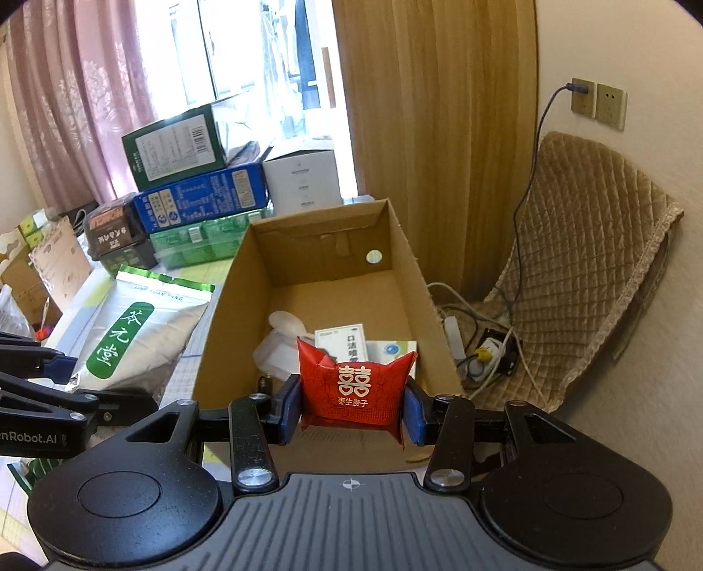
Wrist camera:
Question: Would the small red candy packet near (354,387) be farther from the viewpoint than the padded chair near (579,272)? (yes/no)
Answer: No.

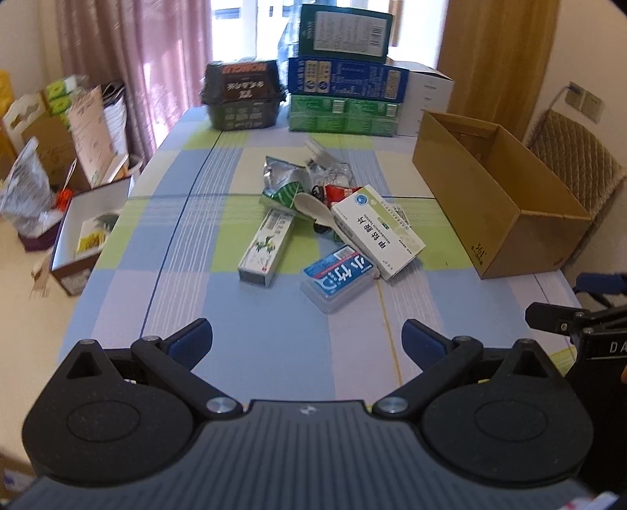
Question: Would the checked tablecloth near (165,243) be farther from the viewpoint than the open cardboard box near (498,200)? (yes/no)
Answer: Yes.

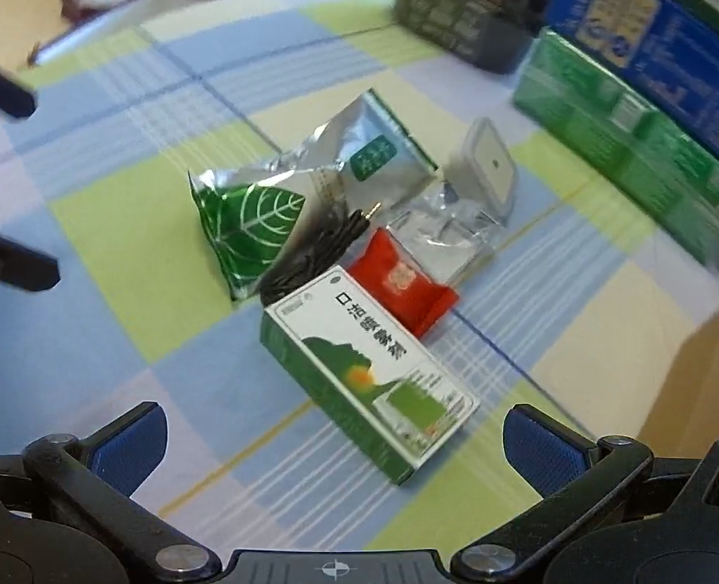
Question: Would the black food container near (468,3) be farther from the viewpoint than point (668,167)? (yes/no)
Answer: Yes.

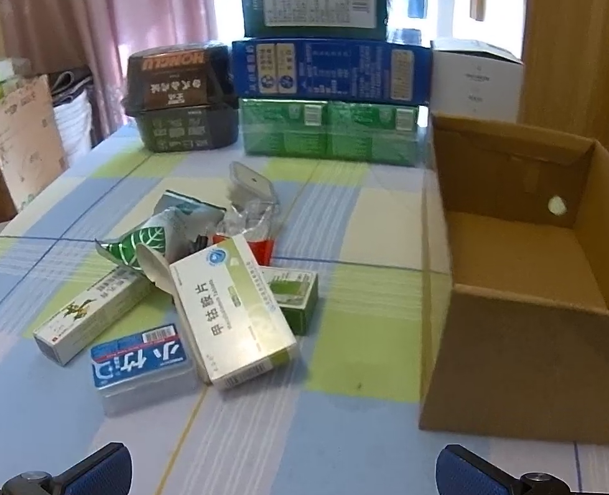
Question: Would point (294,492) be farther from the viewpoint than the small green box near (293,293)? (yes/no)
Answer: No.

